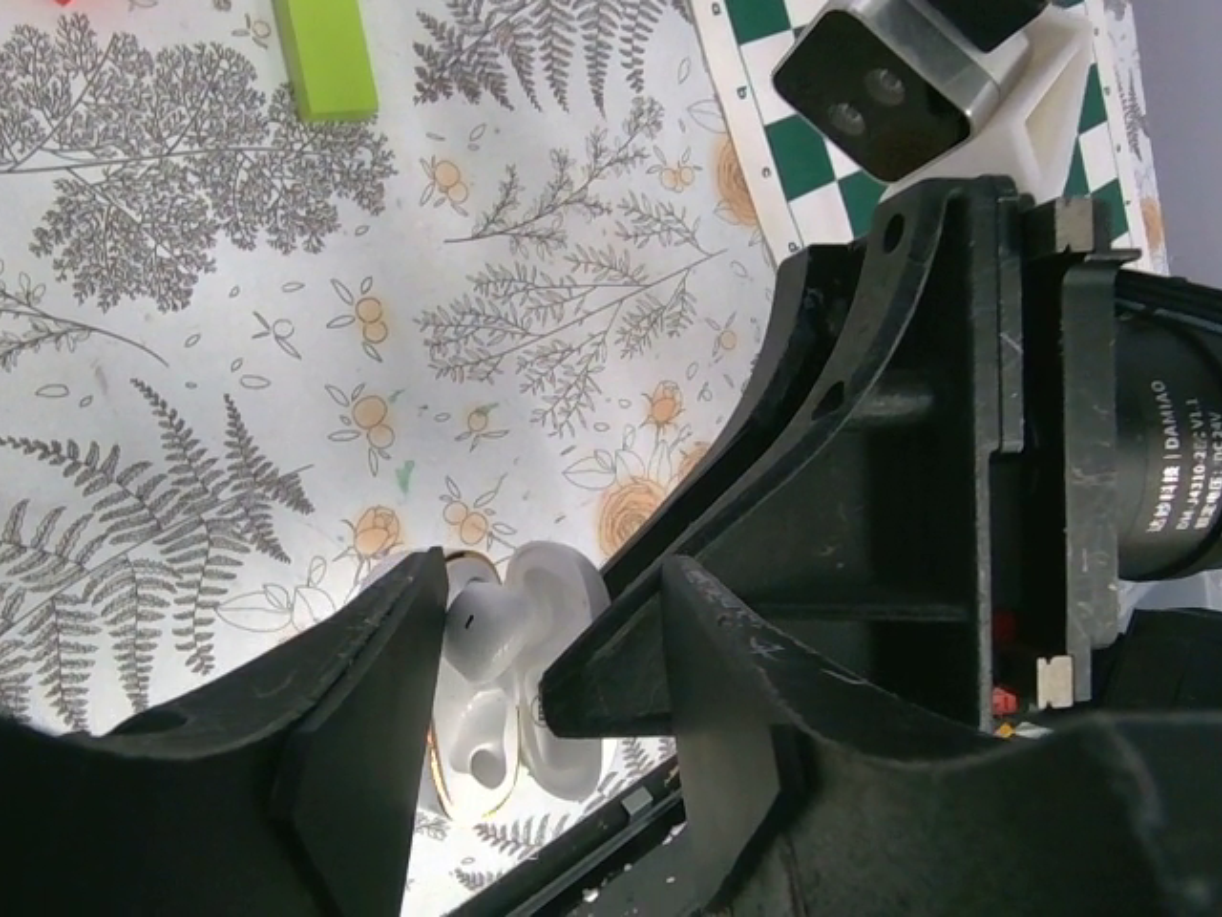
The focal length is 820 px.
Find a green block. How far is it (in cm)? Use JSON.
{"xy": [335, 85], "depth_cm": 27.6}
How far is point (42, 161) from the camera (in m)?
0.246
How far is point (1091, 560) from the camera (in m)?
0.143
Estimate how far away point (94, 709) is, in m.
0.260
